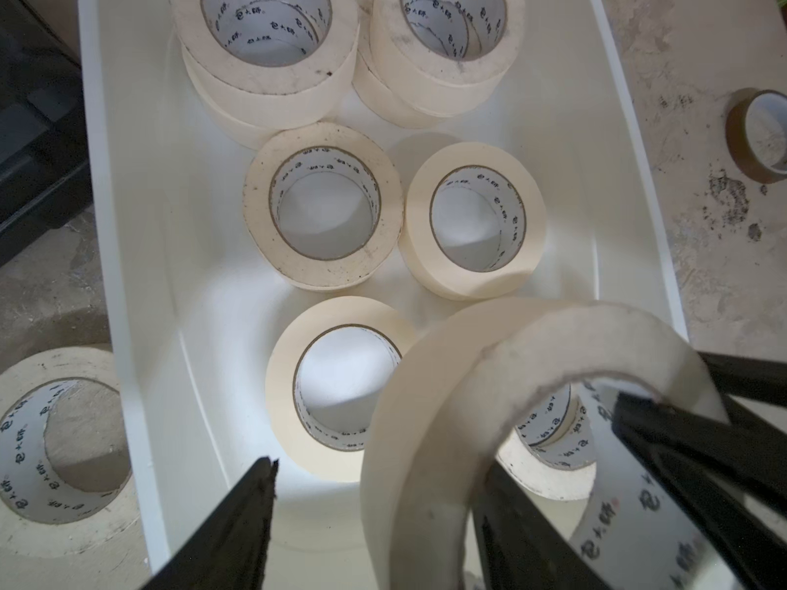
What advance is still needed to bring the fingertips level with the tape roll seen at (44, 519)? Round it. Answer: The forward offset of the tape roll seen at (44, 519) from the gripper's fingertips along the approach axis is 0.06 m.
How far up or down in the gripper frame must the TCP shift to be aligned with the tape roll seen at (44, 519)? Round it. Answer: The gripper-frame vertical offset from the gripper line to the tape roll seen at (44, 519) comes out to 0.12 m down.
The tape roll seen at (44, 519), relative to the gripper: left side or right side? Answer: In this image, the tape roll seen at (44, 519) sits on the gripper's left.
